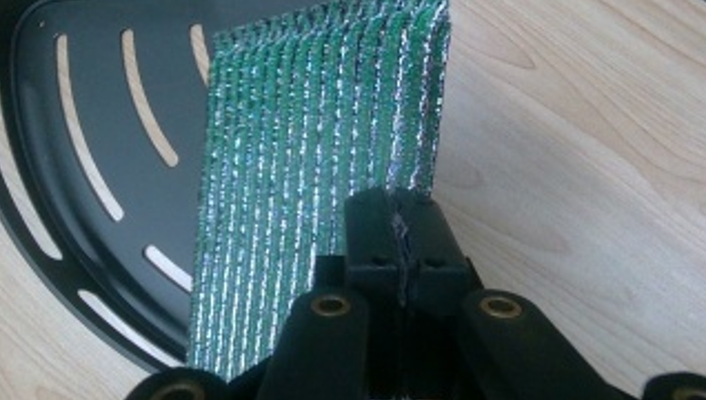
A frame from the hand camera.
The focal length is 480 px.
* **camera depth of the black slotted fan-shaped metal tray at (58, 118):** 26 cm
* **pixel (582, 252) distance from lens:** 22 cm
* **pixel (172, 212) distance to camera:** 25 cm
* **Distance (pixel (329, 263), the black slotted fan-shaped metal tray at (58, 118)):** 24 cm
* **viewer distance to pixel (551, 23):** 25 cm
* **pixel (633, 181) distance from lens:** 23 cm
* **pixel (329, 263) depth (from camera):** 9 cm
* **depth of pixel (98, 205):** 25 cm
